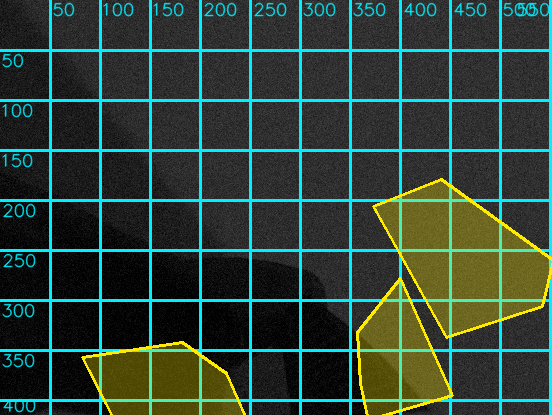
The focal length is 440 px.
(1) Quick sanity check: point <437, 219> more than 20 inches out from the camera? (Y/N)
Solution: N
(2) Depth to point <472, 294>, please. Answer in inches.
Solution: The depth is 13.4 inches.
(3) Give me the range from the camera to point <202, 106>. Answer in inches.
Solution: I'd say 12.7 inches.
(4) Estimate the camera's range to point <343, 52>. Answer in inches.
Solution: Looks like 10.4 inches.
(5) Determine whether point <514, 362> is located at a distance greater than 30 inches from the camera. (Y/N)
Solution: N
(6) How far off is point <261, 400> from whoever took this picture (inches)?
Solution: Looks like 15.5 inches.
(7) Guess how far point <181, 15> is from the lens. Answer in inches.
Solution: I'd say 11.3 inches.
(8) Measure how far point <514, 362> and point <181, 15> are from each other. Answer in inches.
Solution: They're about 14.7 inches apart.
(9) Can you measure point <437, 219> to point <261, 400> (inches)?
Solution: I get 8.8 inches.
